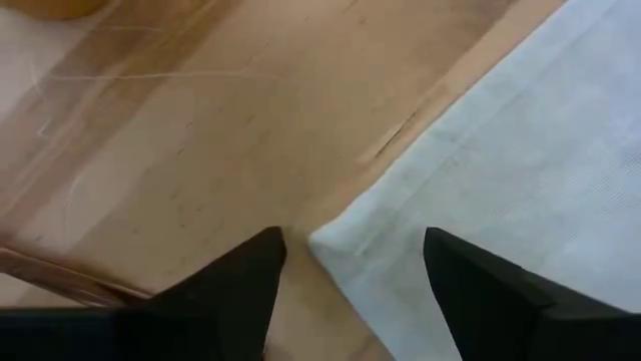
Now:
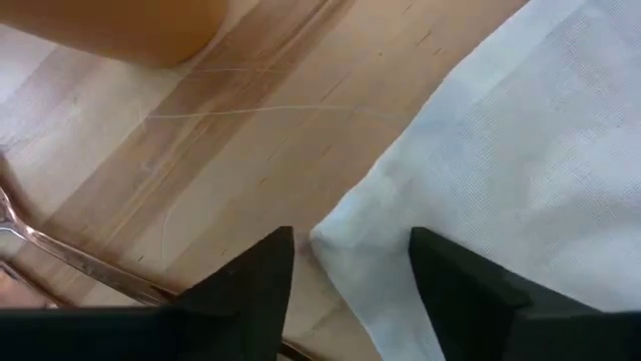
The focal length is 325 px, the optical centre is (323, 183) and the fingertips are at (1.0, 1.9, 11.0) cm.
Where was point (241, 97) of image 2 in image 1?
[155, 60]
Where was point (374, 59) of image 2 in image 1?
[299, 25]
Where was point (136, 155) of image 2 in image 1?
[30, 121]
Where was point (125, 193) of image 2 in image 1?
[18, 163]
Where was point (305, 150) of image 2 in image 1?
[228, 120]
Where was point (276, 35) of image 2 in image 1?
out of view
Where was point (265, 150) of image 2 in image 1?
[183, 119]
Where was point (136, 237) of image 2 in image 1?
[32, 214]
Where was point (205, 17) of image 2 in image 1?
out of view
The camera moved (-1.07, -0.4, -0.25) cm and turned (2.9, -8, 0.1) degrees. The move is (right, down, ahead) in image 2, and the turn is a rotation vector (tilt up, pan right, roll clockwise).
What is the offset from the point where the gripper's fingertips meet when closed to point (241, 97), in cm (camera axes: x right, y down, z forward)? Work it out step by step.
Same point in image 1: (155, 60)
Lens distortion: small
Corrected for the turn = (155, 60) rotated by (-2.9, 8, -0.1) degrees = (211, 85)
Disparity in x = 211 - 241 = -30 px
Pixels from centre = 211 - 323 = -112 px
Depth = (focal length · move right - pixels from centre · move ahead) / disparity = (325 · (-1.07) - (-112) · (-0.25)) / (-30) = (-347.75 - 28) / (-30) = -375.75 / (-30) = 12.5 cm
Right of the camera = (x - centre x) · depth / focal length = (241 - 323) · 12.5 / 325 = -3.2 cm
Down from the camera = (y - centre y) · depth / focal length = (97 - 183) · 12.5 / 325 = -3.3 cm
Offset = (right, down, depth) - fingertips = (-3.2, -3.3, 12.5) - (1.0, 1.9, 11.0) = (-4.2, -5.2, 1.5) cm
Would the fingertips close on that exact spot? no
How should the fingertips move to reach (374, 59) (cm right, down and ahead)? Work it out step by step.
Same point in image 1: (299, 25)
Lens distortion: small
Corrected for the turn = (299, 25) rotated by (-2.9, 8, -0.1) degrees = (344, 45)
Disparity in x = 344 - 374 = -30 px
Pixels from centre = 344 - 323 = 21 px
Depth = (focal length · move right - pixels from centre · move ahead) / disparity = (325 · (-1.07) - 21 · (-0.25)) / (-30) = (-347.75 - (-5.25)) / (-30) = -342.5 / (-30) = 11.4 cm
Right of the camera = (x - centre x) · depth / focal length = (374 - 323) · 11.4 / 325 = 1.8 cm
Down from the camera = (y - centre y) · depth / focal length = (59 - 183) · 11.4 / 325 = -4.3 cm
Offset = (right, down, depth) - fingertips = (1.8, -4.3, 11.4) - (1.0, 1.9, 11.0) = (0.8, -6.2, 0.4) cm
Would the fingertips close on that exact spot? no
